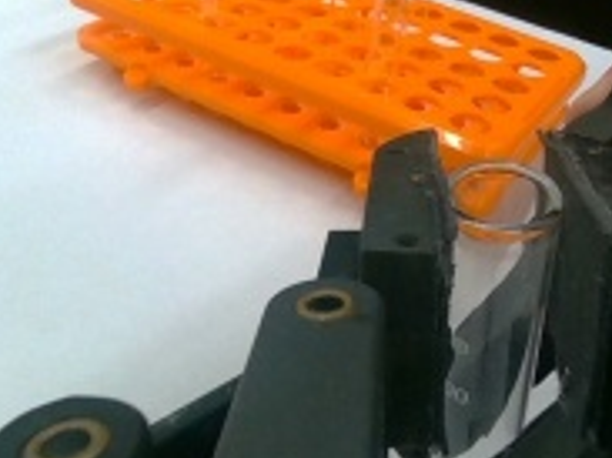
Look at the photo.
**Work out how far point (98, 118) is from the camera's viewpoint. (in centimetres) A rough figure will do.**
37 cm or so.

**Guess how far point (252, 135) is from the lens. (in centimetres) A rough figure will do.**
Depth: 36 cm.

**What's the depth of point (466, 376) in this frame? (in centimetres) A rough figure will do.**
Its depth is about 9 cm.

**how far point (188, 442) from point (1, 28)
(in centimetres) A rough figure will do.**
roughly 42 cm

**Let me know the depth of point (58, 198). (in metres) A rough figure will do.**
0.32 m from the camera.

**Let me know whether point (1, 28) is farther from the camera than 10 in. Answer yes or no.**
Yes.

